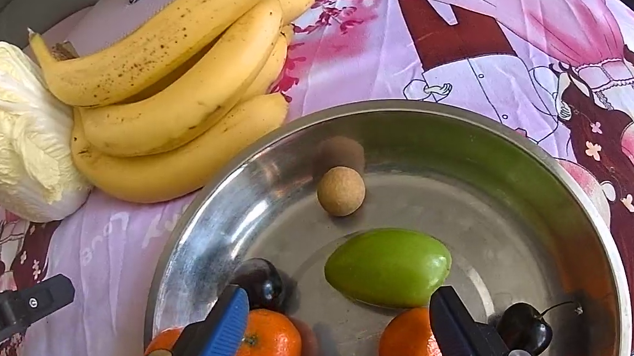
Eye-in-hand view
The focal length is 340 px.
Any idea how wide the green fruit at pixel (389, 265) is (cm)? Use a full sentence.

The real-world width of the green fruit at pixel (389, 265) is close to 3.4 cm.

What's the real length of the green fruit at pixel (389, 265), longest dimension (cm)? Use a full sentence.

The estimated length of the green fruit at pixel (389, 265) is 5.4 cm.

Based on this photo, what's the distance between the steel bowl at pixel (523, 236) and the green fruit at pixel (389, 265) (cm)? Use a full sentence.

The Euclidean distance from the steel bowl at pixel (523, 236) to the green fruit at pixel (389, 265) measures 7.9 cm.

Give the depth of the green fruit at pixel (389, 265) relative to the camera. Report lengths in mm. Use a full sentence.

Relative to the camera, the green fruit at pixel (389, 265) sits at a depth of 140 mm.

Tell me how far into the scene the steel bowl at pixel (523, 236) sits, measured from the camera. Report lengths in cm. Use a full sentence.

The depth of the steel bowl at pixel (523, 236) is 15.8 cm.

